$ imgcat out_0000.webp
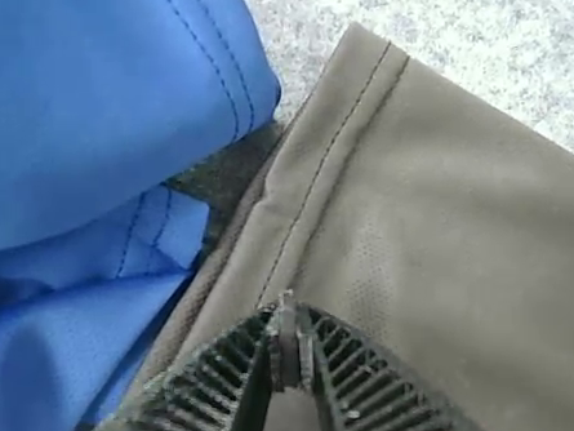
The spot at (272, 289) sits 0.15 meters from the camera.
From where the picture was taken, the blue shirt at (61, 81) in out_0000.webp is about 0.10 meters away.
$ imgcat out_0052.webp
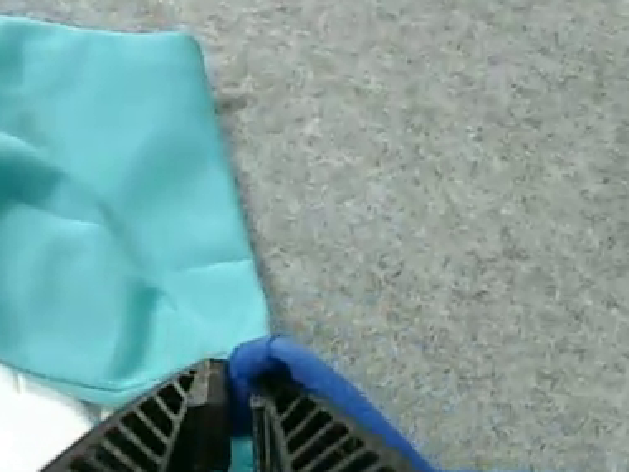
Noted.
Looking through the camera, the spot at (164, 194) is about 0.22 meters away.
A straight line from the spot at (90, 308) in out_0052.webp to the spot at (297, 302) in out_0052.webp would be 0.07 meters long.
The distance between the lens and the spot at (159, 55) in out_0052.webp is 0.24 meters.
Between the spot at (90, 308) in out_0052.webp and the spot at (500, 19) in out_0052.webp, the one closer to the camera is the spot at (90, 308) in out_0052.webp.
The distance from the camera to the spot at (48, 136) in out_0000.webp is 0.10 meters.
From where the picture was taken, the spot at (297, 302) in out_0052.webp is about 0.23 meters away.
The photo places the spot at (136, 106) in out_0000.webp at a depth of 0.11 meters.
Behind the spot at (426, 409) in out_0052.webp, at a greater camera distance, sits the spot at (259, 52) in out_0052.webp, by 0.07 meters.
